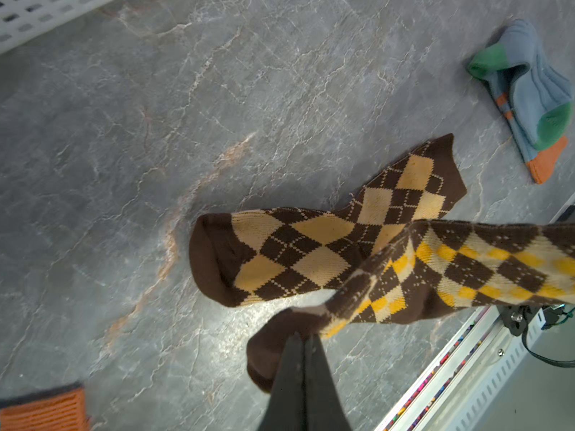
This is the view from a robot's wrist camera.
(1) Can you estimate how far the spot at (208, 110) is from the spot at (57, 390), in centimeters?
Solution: 20
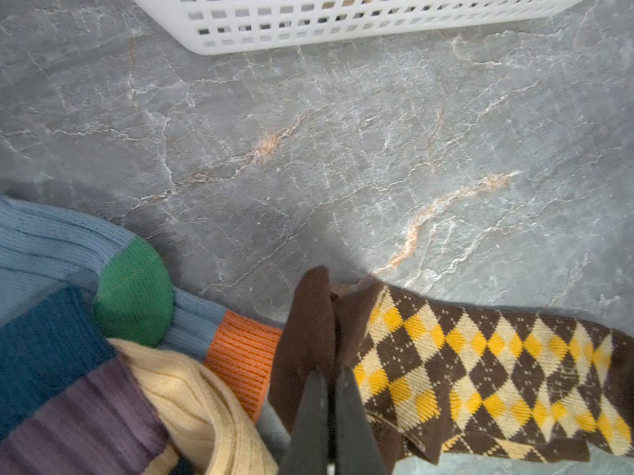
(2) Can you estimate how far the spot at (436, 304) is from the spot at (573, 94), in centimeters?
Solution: 19
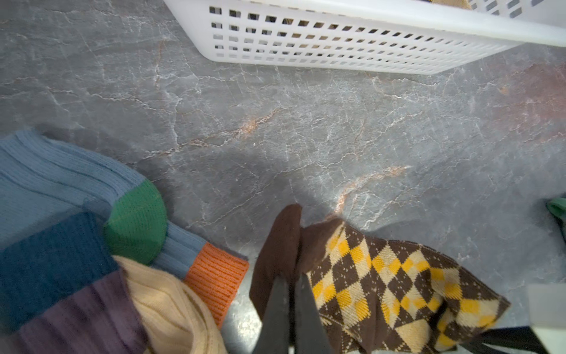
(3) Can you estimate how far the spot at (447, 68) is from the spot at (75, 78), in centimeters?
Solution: 36
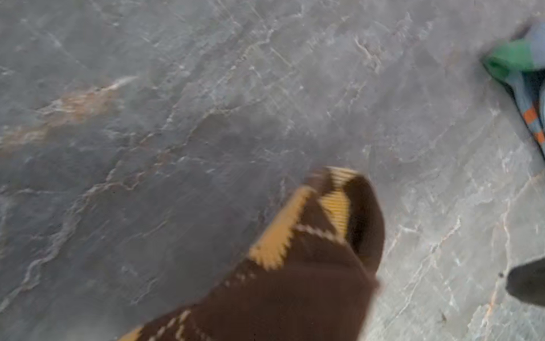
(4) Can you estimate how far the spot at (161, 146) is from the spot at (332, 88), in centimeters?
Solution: 10
